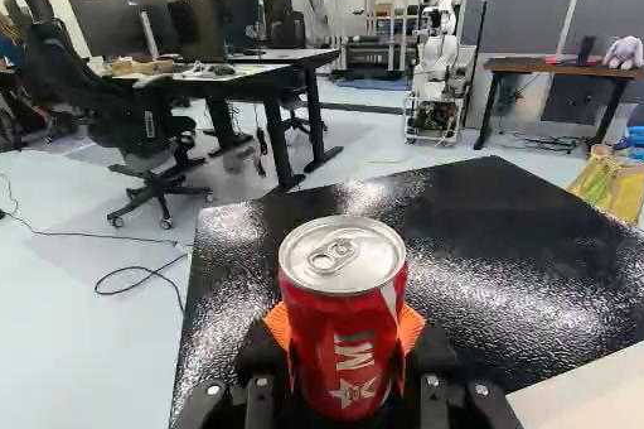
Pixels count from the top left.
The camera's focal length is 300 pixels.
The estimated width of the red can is 4.7 cm.
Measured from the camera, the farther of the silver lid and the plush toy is the plush toy.
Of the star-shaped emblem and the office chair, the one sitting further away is the office chair.
